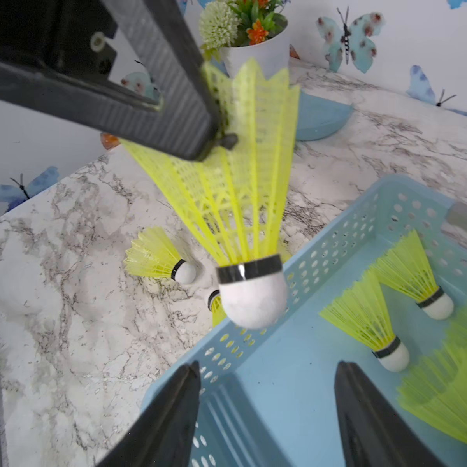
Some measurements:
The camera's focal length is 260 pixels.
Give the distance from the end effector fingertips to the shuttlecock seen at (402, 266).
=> 20.3 centimetres.
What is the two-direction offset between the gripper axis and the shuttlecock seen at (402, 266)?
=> Right 13.3 centimetres; down 5.0 centimetres.
